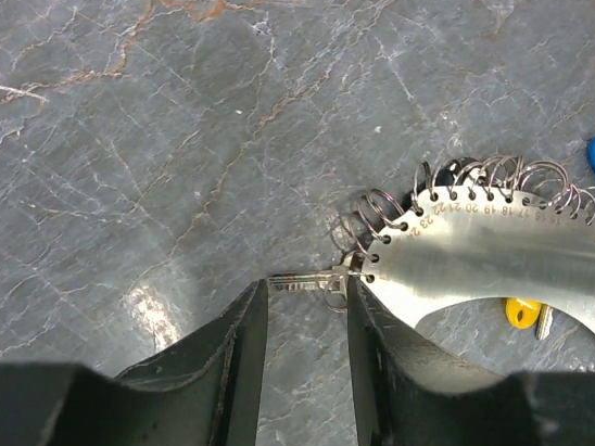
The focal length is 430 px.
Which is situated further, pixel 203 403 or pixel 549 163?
pixel 549 163

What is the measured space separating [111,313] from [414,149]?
0.491 feet

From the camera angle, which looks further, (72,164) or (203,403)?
(72,164)

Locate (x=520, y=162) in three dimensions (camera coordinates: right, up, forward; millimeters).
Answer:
(110, 30, 207)

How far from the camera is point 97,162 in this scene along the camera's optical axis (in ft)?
0.57

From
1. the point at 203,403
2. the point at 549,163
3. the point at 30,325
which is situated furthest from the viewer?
the point at 549,163

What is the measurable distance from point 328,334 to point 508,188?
0.368 ft

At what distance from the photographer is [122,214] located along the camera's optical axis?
0.17 m

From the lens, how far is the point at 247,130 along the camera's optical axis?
18.5 centimetres

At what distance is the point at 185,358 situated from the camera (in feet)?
0.27

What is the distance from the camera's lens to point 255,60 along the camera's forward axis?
0.613 feet

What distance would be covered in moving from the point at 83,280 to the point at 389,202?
0.13 meters

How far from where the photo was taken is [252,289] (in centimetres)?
13.9

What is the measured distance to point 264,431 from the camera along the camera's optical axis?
0.18 m

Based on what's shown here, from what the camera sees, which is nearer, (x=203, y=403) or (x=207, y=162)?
(x=203, y=403)

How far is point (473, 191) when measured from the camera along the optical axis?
0.643ft

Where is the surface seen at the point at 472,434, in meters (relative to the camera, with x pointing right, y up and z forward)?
(0.018, -0.021, 0.041)

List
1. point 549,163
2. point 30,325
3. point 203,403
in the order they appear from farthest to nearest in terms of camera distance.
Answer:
point 549,163 → point 30,325 → point 203,403

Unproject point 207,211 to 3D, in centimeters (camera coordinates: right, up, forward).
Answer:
(-3.8, 0.5, 18.1)

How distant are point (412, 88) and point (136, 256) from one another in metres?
0.14

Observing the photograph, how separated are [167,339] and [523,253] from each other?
167mm

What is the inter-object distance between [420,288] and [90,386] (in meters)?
0.17

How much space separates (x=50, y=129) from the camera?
172 mm
